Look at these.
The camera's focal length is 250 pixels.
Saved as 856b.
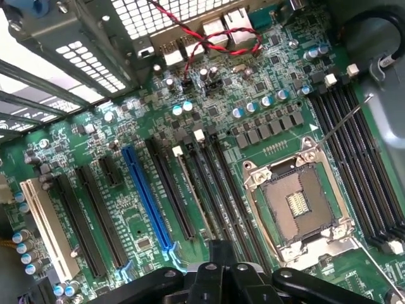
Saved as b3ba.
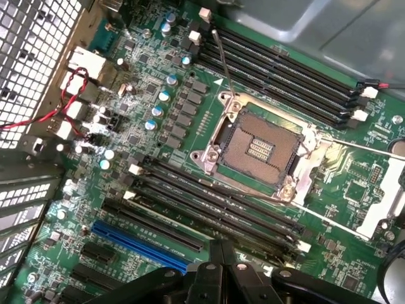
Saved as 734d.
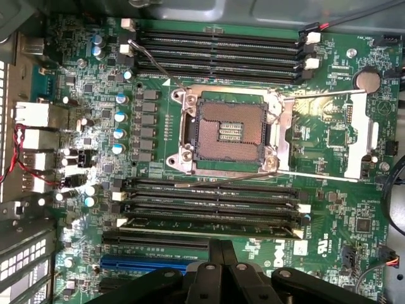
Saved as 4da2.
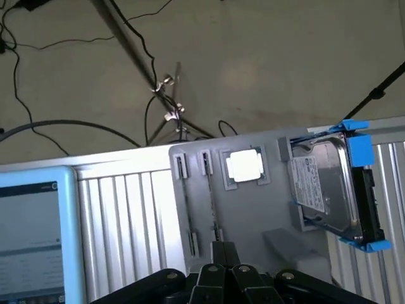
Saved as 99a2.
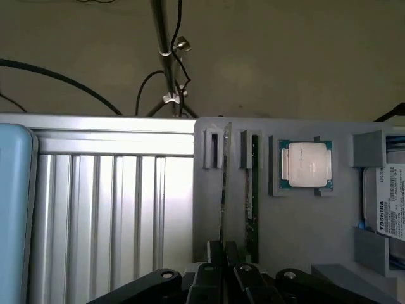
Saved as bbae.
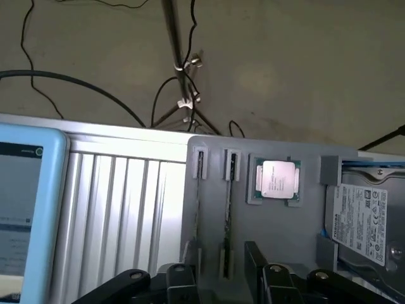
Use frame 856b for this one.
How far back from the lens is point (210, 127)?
195 mm.
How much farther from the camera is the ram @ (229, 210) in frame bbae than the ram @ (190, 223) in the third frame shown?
87 mm.
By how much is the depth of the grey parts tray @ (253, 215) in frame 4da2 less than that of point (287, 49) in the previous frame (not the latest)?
803 mm.
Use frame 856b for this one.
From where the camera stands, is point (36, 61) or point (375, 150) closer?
Point (36, 61).
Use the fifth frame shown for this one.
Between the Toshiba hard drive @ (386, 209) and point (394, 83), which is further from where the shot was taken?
Point (394, 83).
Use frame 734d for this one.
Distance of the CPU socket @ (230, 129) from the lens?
213 mm.
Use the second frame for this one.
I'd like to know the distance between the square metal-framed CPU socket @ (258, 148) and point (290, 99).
49 mm.
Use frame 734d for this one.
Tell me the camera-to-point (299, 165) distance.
213 mm.
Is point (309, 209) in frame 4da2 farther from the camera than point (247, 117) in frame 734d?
Yes.
